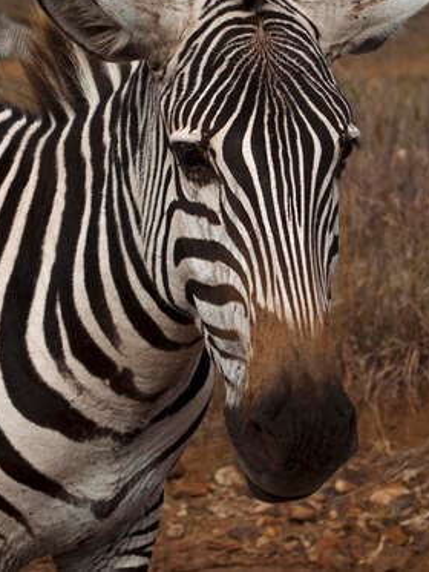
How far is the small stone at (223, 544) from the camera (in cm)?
500.4
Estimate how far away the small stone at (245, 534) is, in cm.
505.9
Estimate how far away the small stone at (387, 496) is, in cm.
514.5
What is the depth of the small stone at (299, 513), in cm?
511.7
